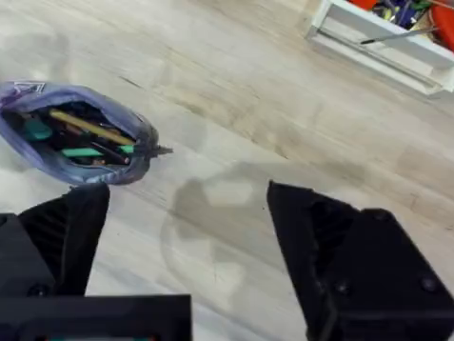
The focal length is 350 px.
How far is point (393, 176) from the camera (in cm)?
45.1
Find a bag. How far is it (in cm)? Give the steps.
Position in the image: (20, 104)
Edge pixels: (49, 174), (91, 90)
Size in pixels = √((91 − 49)² + (174 − 90)²) = 94 px
Physical size ≈ 10.6 cm
Depth = focal length × physical size ÷ size in pixels = 350 × 10.6 ÷ 94 = 39.5 cm
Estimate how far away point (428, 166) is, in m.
0.45
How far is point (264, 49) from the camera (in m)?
0.47
